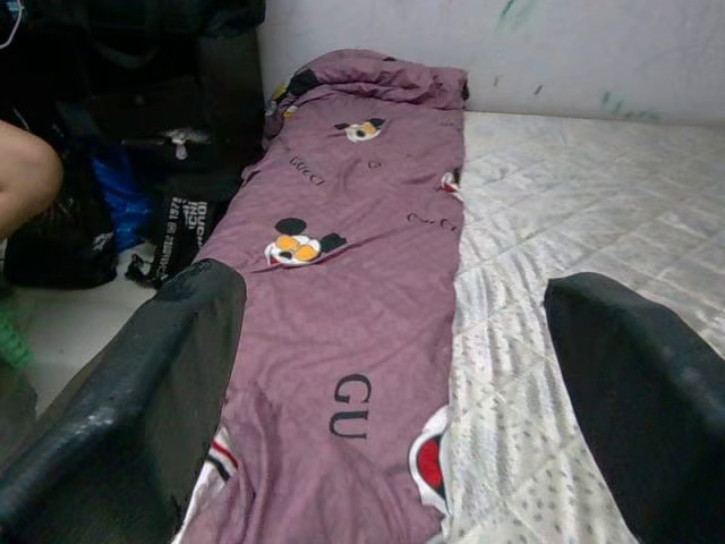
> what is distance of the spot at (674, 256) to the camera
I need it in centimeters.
79.8 centimeters
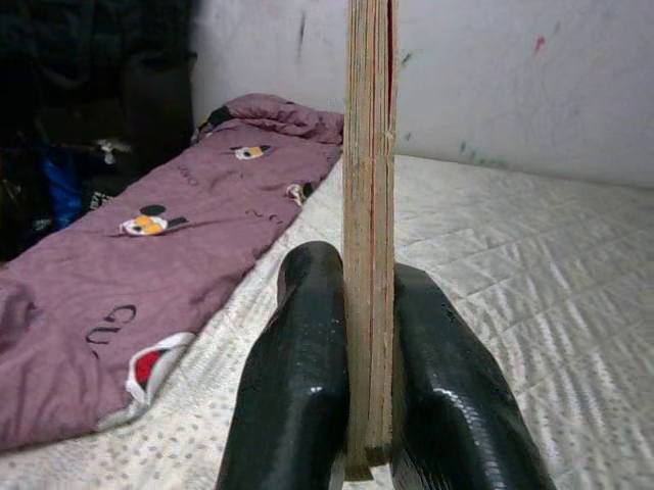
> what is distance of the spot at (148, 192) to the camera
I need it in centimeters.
100.9 centimeters
